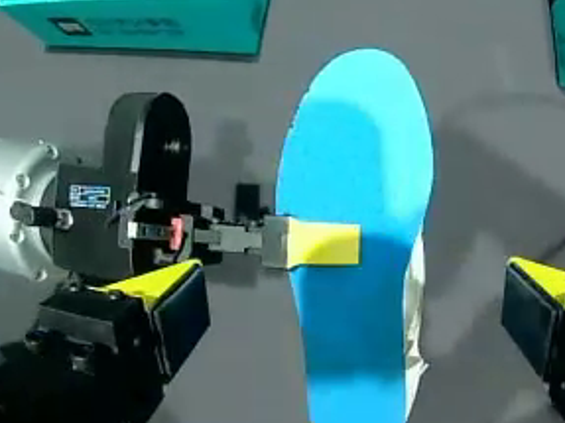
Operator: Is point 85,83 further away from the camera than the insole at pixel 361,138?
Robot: Yes
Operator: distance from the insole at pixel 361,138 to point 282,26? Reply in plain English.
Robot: In the real scene, the insole at pixel 361,138 and point 282,26 are separated by 0.33 metres, point to point.
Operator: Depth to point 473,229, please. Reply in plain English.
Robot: The range from the camera to point 473,229 is 0.44 metres.
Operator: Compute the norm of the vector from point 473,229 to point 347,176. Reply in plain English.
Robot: The estimated distance from point 347,176 to point 473,229 is 0.28 metres.
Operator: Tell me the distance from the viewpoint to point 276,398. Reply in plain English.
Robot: Measured from the camera, point 276,398 is 0.47 metres away.
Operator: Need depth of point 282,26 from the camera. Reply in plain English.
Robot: Point 282,26 appears at a camera distance of 0.50 metres.
